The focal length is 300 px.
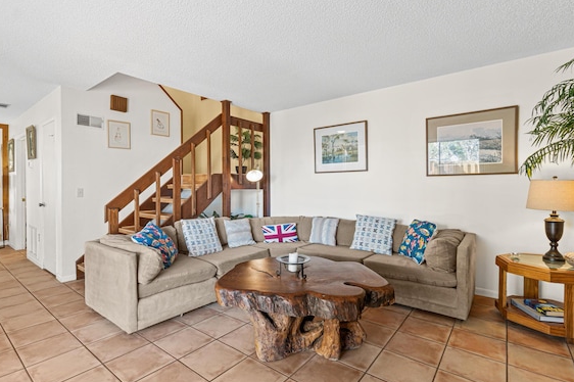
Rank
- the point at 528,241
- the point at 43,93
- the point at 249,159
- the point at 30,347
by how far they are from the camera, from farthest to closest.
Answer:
the point at 249,159 → the point at 43,93 → the point at 528,241 → the point at 30,347

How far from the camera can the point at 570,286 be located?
233cm

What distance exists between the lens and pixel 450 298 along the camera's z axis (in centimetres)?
268

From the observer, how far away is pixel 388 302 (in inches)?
78.8

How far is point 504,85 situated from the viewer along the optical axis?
317 cm

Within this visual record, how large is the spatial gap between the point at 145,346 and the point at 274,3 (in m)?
2.62

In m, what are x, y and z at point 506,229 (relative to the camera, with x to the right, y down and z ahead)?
(2.23, 0.40, 3.17)

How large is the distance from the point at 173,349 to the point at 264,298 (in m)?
0.89

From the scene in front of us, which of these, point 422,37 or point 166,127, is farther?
point 166,127

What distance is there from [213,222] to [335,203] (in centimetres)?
176

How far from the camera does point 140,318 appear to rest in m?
2.36

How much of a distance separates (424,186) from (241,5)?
9.10 feet

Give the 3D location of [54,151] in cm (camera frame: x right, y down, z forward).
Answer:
(-303, -51, 377)

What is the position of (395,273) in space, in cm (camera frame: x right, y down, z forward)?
(104, 80, 293)

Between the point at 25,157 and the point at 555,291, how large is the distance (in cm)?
779

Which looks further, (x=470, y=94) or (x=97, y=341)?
(x=470, y=94)

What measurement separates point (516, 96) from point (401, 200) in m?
1.52

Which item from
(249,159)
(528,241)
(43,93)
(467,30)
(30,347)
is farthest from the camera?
(249,159)

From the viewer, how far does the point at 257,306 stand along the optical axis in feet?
6.21

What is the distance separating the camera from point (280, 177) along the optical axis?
4958 millimetres

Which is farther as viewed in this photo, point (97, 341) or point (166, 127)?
point (166, 127)

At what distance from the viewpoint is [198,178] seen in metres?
4.44

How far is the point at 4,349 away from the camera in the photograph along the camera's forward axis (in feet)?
6.79
